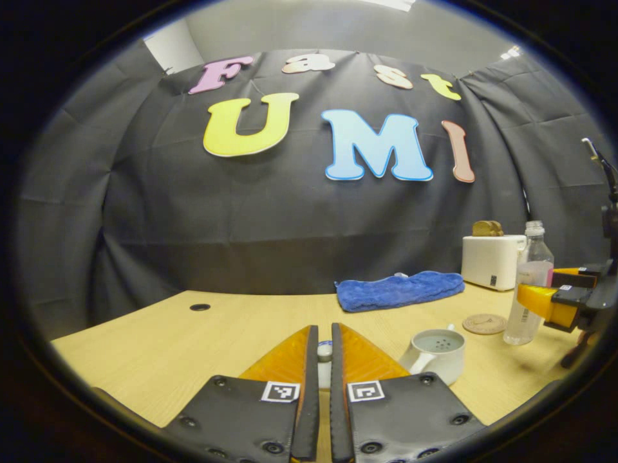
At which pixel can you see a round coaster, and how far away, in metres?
(484, 323), 0.238 metres

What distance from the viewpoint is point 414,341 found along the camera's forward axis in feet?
0.599

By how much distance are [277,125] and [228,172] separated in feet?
0.787

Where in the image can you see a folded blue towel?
(400,289)

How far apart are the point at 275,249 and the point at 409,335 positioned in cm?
45.6

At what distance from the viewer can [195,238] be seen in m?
0.588

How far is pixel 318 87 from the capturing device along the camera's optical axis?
0.662m

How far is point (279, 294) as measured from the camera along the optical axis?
626 mm

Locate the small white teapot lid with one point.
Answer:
(324, 351)

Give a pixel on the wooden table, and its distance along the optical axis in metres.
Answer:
[168, 341], 0.255 metres

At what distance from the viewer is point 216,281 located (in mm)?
614

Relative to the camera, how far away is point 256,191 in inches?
24.15

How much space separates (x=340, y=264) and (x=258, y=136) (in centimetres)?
54.7

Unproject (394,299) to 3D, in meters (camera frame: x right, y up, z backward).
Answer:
(0.216, -0.195, -0.463)

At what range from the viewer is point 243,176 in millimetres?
610

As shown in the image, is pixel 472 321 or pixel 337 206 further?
pixel 337 206

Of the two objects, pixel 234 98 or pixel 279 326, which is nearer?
pixel 279 326

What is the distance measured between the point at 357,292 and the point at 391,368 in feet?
1.576

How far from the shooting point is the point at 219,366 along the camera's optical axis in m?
0.210

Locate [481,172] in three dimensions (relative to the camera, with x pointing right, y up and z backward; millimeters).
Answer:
(756, 311, -638)

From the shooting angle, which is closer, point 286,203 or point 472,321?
point 472,321

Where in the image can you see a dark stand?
(612, 212)
